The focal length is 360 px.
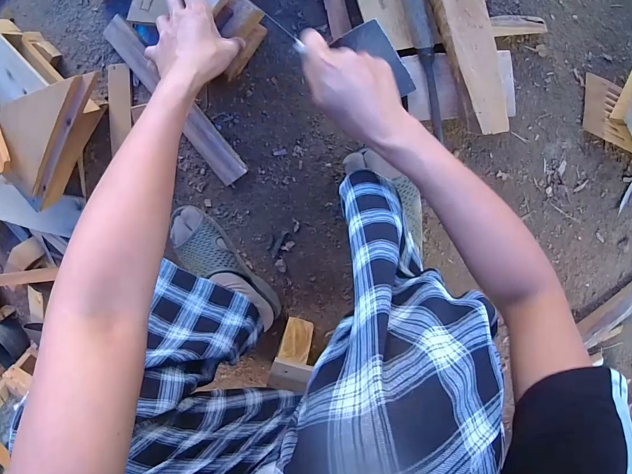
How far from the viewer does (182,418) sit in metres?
0.332

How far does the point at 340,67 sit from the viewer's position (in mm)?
305

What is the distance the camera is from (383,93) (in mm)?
318

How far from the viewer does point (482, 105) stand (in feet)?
1.121

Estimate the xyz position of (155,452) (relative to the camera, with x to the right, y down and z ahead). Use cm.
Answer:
(-15.0, 22.1, 28.0)

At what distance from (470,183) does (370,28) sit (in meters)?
0.215

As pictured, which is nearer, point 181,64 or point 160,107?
point 160,107

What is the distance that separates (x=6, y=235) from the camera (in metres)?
0.640

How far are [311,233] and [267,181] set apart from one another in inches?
4.03

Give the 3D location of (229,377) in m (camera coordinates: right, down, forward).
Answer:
(-0.176, 0.305, 0.705)

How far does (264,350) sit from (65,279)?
52.4 centimetres

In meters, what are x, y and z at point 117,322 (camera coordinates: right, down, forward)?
(-0.118, 0.054, 0.186)

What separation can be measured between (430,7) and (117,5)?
45.4 centimetres

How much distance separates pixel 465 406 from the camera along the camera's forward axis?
0.137 meters

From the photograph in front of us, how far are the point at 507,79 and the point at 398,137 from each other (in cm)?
20.7

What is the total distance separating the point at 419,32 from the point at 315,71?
14.1 centimetres

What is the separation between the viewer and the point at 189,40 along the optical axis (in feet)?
0.928

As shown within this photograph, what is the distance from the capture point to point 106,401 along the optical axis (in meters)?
0.148

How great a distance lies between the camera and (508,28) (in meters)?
0.336
